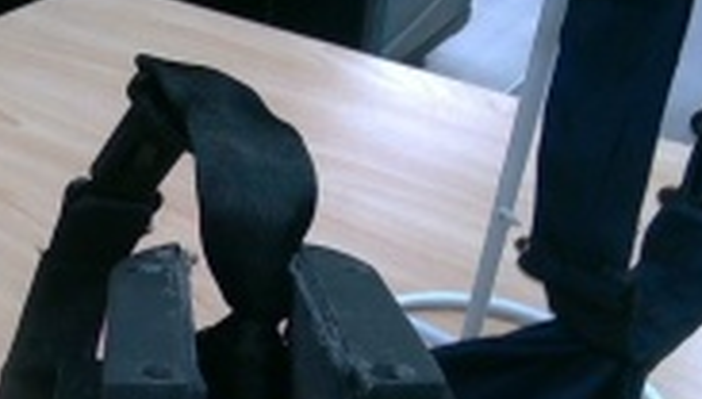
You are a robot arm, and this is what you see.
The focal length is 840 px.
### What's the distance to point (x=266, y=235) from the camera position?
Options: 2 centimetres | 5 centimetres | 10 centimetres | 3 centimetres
10 centimetres

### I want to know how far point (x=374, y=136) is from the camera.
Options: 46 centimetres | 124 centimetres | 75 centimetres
46 centimetres

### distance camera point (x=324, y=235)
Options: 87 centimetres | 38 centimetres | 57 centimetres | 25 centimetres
38 centimetres

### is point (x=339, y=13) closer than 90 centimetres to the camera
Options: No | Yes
No

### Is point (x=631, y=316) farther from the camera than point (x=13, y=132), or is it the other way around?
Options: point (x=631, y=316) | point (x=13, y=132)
point (x=13, y=132)

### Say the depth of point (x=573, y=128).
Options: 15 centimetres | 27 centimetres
15 centimetres

